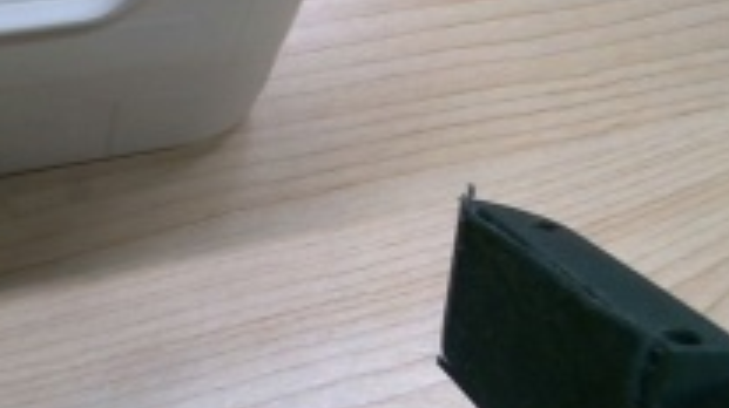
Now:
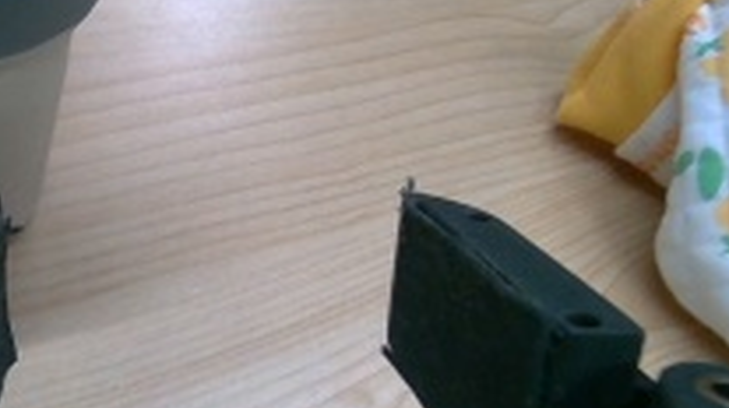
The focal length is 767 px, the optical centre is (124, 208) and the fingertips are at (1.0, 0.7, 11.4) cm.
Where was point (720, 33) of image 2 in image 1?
out of view
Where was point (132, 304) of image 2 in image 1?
[369, 204]
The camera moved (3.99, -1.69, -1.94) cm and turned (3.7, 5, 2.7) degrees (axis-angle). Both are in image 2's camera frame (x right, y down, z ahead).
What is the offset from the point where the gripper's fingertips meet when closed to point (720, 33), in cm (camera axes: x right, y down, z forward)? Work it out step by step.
In image 1: out of view, so can't triangulate
Depth ≈ 22.7 cm
Right of the camera ≈ 17.9 cm
Down from the camera ≈ -5.2 cm
Offset = (right, down, depth) - fingertips = (17.9, -5.2, 22.7) - (1.0, 0.7, 11.4) = (16.9, -5.9, 11.3) cm
Between the fingers? no
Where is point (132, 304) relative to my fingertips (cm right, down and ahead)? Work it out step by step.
In image 1: (369, 204)
Lens distortion: small
With the camera's turn undone = (369, 204) rotated by (-3.7, -5, -2.7) degrees = (298, 243)
Disparity in x = 298 - 132 = 166 px
Pixels from centre = 298 - 124 = 174 px
Depth = (focal length · move right - pixels from centre · move ahead) / disparity = (767 · 3.99 - 174 · (-1.94)) / 166 = (3060.33 - (-337.56)) / 166 = 3397.89 / 166 = 20.5 cm
Right of the camera = (x - centre x) · depth / focal length = (132 - 124) · 20.5 / 767 = 0.2 cm
Down from the camera = (y - centre y) · depth / focal length = (304 - 208) · 20.5 / 767 = 2.6 cm
Offset = (right, down, depth) - fingertips = (0.2, 2.6, 20.5) - (1.0, 0.7, 11.4) = (-0.8, 1.9, 9.1) cm
Between the fingers? no
